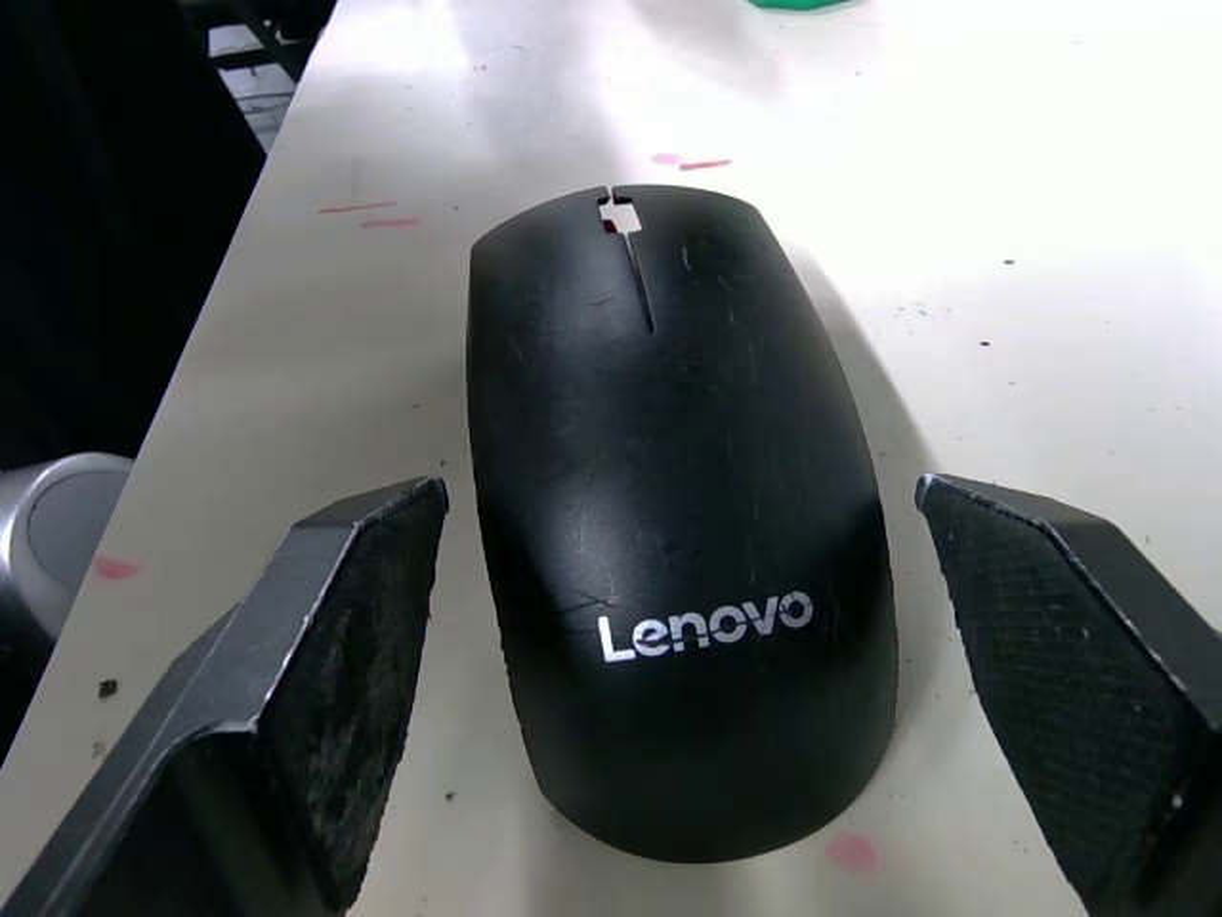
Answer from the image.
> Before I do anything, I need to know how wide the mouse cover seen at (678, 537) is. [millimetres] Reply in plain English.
A gripper closing on the mouse cover seen at (678, 537) needs an opening of about 58 millimeters.
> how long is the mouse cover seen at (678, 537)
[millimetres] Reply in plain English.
End to end, the mouse cover seen at (678, 537) spans about 108 millimeters.
